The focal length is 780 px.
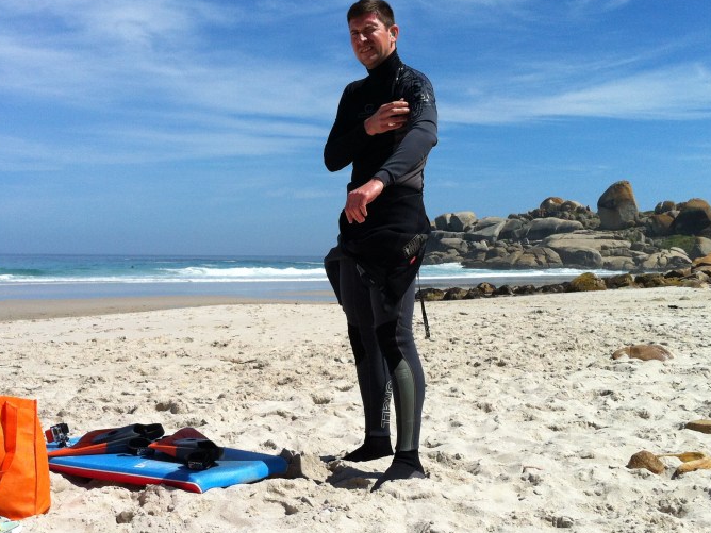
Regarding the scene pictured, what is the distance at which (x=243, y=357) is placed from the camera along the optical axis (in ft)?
23.4

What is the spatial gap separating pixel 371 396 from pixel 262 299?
13.1 m

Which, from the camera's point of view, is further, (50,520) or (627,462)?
(627,462)

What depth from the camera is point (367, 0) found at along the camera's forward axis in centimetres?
327

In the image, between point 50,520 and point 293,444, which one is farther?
point 293,444

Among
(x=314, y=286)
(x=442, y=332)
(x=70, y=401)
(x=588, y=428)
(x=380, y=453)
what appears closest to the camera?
(x=380, y=453)

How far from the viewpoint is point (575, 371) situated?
5.89m

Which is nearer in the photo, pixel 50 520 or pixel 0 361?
pixel 50 520

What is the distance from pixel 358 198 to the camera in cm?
294

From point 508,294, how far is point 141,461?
12.9m

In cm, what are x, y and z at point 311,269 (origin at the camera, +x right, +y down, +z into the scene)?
(-225, 16, 3914)

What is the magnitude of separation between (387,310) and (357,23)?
1.21m

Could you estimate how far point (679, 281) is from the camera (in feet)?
50.4

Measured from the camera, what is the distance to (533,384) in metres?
5.45

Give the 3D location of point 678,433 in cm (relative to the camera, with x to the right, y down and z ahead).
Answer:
(165, 86, 411)

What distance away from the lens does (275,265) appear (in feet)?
172

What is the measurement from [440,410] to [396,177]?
215cm

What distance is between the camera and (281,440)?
4123mm

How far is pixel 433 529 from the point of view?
2631 millimetres

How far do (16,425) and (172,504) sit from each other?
0.68m

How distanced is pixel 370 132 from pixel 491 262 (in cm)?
3647

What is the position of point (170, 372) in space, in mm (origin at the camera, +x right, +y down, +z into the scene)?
(-1505, 866, 6261)

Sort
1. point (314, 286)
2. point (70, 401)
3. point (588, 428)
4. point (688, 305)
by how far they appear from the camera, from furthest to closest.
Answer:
point (314, 286) > point (688, 305) > point (70, 401) > point (588, 428)
